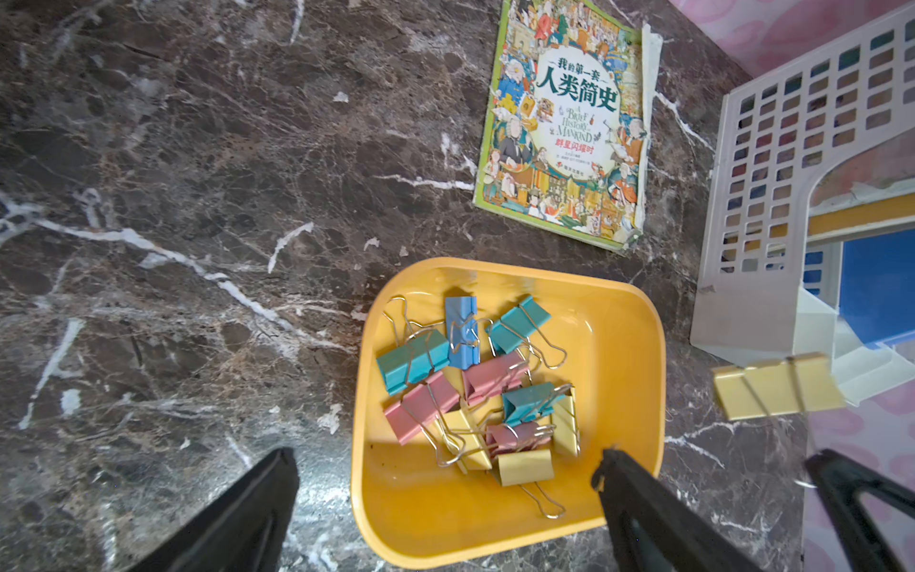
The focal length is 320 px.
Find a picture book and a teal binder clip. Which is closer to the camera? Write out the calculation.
Picture book: at (564, 153), depth ≈ 30.5 cm
Teal binder clip: at (529, 402), depth ≈ 25.8 cm
Compare the depths: 25.8 < 30.5
Closer to the camera: teal binder clip
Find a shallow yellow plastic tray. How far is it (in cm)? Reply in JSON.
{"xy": [433, 517], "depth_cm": 20.4}
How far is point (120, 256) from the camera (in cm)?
18.3
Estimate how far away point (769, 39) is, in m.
0.434
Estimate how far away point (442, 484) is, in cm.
23.6
